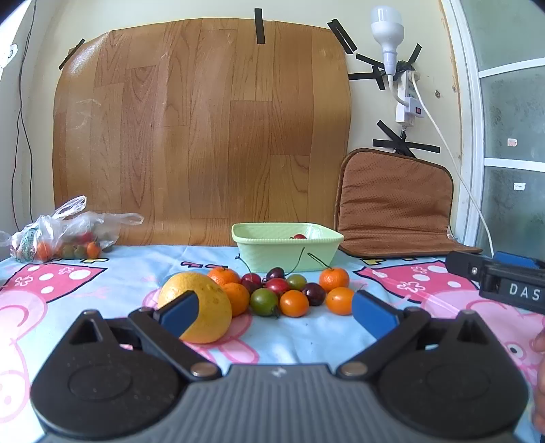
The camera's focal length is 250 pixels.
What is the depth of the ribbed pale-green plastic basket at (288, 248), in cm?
38.0
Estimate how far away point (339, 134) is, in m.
0.54
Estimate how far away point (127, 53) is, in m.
0.41
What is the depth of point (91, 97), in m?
0.43
